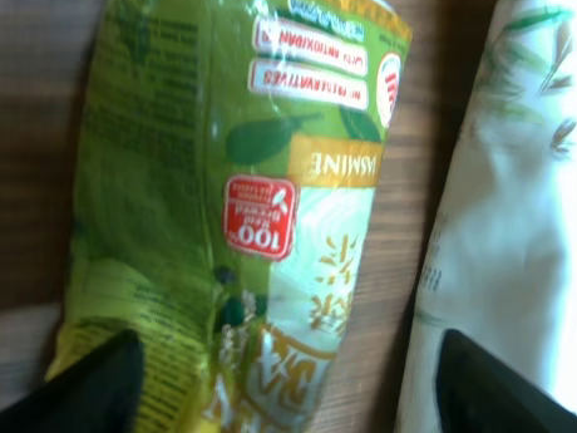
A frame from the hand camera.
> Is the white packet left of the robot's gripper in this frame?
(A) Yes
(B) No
B
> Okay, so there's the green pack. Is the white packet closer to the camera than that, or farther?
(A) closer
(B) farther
B
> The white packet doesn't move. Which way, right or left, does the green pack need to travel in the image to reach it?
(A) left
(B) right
B
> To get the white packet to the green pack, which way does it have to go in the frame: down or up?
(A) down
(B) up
B
